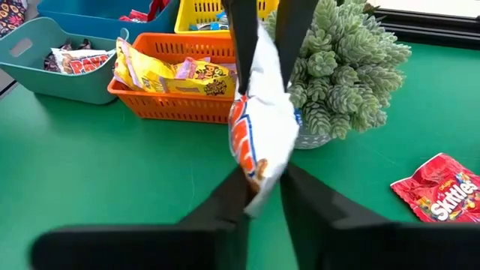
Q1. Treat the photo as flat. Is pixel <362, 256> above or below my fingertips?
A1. below

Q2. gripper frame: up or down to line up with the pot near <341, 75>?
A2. up

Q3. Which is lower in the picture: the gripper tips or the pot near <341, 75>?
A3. the gripper tips

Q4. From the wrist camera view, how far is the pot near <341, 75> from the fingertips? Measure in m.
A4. 0.125 m

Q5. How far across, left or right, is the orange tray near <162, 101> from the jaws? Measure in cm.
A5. 9.4 cm left

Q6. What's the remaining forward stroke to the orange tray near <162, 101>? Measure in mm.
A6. 163 mm

